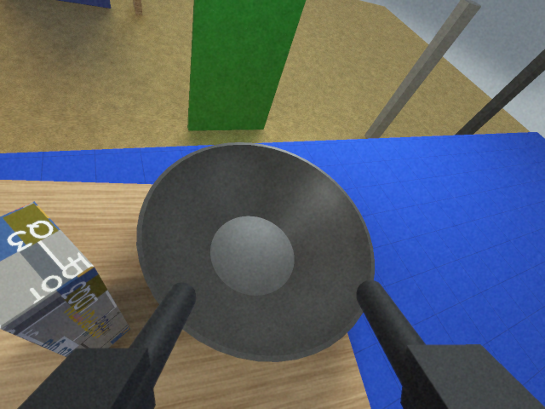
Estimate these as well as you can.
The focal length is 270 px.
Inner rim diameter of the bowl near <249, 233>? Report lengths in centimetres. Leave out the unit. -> 22
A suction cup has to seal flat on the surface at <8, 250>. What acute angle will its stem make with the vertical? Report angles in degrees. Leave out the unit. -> 0
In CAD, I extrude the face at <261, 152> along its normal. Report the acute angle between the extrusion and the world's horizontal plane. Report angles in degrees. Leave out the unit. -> 34
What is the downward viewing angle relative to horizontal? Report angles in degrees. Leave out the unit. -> 51
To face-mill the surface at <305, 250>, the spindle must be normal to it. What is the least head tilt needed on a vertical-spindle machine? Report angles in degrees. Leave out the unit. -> 39
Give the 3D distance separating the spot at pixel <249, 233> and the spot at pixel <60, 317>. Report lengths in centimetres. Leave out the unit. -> 20
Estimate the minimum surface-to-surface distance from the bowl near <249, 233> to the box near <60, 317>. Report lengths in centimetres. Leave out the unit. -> 2
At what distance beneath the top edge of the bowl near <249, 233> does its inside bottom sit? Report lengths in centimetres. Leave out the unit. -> 6
